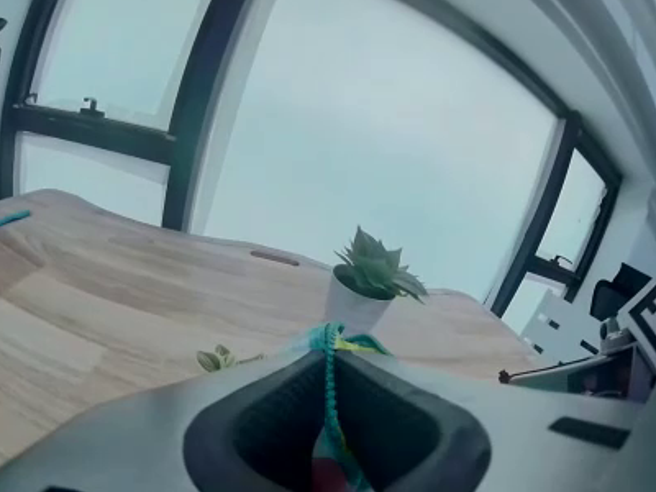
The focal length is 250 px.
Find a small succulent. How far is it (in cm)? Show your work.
Position in the image: (371, 269)
Opposite edges: (345, 252), (420, 294)
Size in the image = √((420 − 345)² + (294 − 252)²) = 86 px
Actual size ≈ 12.8 cm
Depth = focal length × actual size / size in the image = 250 × 12.8 / 86 = 37.2 cm
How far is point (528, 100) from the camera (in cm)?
93.9
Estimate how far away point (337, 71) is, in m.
0.808
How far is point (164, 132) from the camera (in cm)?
72.6
